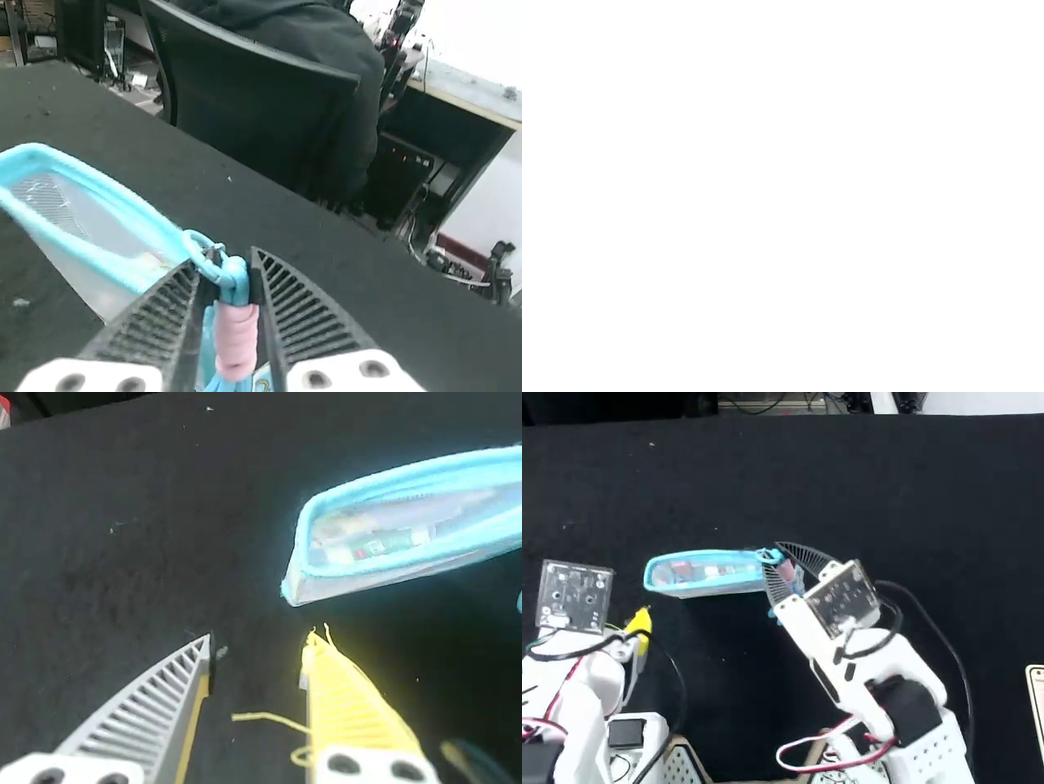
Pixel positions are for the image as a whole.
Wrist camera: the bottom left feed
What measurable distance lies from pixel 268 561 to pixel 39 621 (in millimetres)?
257

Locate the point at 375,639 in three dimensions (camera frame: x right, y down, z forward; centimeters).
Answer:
(9.9, 4.5, 32.2)

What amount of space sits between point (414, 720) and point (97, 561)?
36.4 centimetres

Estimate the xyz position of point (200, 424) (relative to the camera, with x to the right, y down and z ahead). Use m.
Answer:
(-0.084, -0.229, 0.526)

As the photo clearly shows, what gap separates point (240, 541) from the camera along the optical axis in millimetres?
404

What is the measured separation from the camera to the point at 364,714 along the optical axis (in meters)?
0.097

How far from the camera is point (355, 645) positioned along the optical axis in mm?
324

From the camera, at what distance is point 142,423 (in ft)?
1.835

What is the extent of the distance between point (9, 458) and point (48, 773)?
690 millimetres

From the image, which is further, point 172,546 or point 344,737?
point 172,546

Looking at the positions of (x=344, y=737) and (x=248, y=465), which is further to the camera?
(x=248, y=465)

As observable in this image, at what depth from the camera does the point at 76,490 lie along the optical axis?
20.14 inches

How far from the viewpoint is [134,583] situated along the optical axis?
0.405 meters

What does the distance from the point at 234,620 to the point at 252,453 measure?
22.9 cm

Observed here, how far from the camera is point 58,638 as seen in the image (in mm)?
391

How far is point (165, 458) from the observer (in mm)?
505

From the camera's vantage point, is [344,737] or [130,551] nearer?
[344,737]
